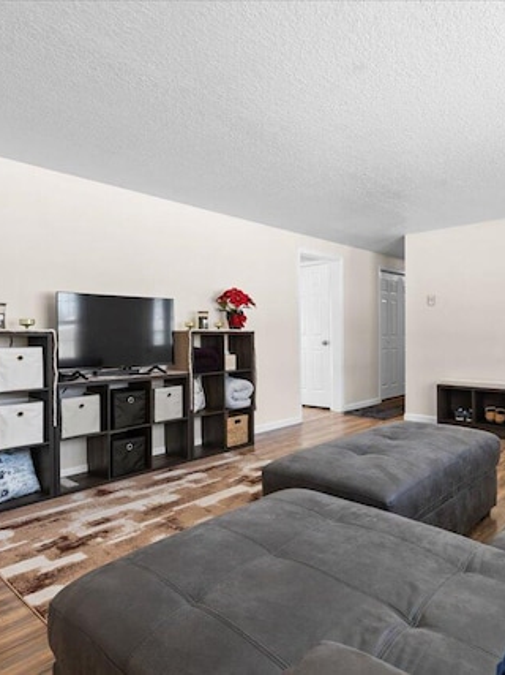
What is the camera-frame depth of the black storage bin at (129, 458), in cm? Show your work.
Edges: (129, 436), (129, 474)
True size across the view ≈ 29.3 cm
Size in pixels = 474 - 436 = 38 px
Focal length ≈ 450 px
Depth = focal length · true size / size in pixels = 450 · 29.3 / 38 = 347.0 cm
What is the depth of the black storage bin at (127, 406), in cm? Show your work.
Edges: (129, 388), (129, 427)
True size across the view ≈ 29.8 cm
Size in pixels = 427 - 388 = 39 px
Depth = focal length · true size / size in pixels = 450 · 29.8 / 39 = 343.8 cm
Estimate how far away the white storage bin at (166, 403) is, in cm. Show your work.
Edges: (169, 386), (169, 420)
True size across the view ≈ 29.0 cm
Size in pixels = 420 - 386 = 34 px
Depth = focal length · true size / size in pixels = 450 · 29.0 / 34 = 383.8 cm
